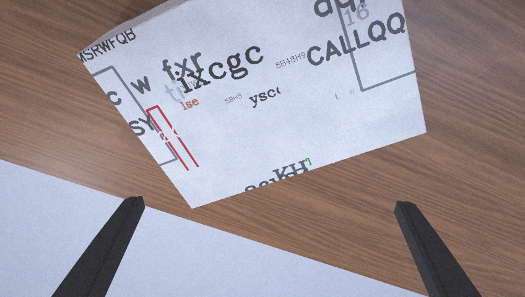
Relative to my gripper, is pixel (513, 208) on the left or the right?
Right!
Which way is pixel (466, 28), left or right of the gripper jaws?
Pretty sure it's right.
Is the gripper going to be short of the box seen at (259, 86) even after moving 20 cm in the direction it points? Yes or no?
No
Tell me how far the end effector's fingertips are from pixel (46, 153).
About 28.5 cm.
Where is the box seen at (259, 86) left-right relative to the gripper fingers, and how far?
Looks like 0.7 cm to the left.
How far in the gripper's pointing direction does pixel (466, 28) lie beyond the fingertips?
I'd say 17.4 cm.
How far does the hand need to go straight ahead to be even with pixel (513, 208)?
Pixel (513, 208): 17.9 cm.
